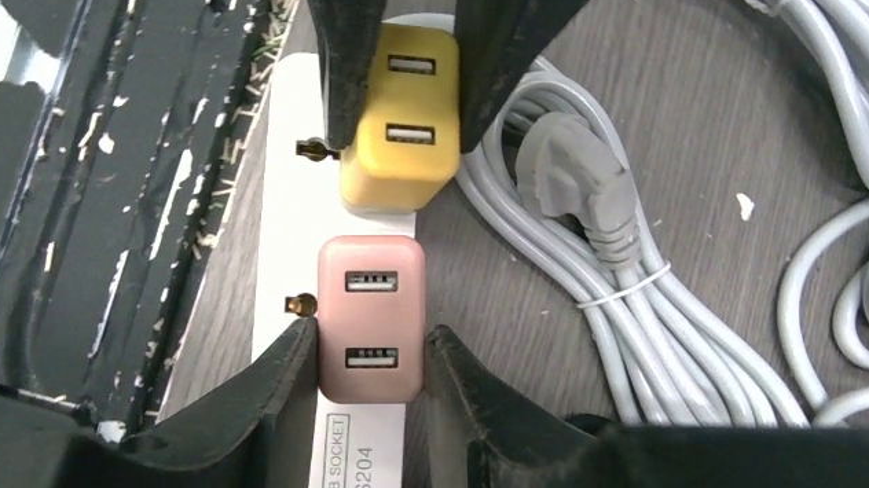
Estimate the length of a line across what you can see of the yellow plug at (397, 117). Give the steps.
Real size ≈ 2.4 cm
Opposite edges: (364, 114), (458, 125)
Size in pixels = √((458 - 364)² + (125 - 114)²) = 95 px
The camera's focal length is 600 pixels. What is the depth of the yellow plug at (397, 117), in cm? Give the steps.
Distance = focal length · real size / size in pixels = 600 · 2.4 / 95 = 15.2 cm
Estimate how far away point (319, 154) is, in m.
0.190
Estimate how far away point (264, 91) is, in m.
0.220
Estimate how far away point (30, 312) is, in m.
0.206
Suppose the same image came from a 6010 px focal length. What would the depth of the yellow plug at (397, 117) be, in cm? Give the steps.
Distance = focal length · real size / size in pixels = 6010 · 2.4 / 95 = 151.8 cm
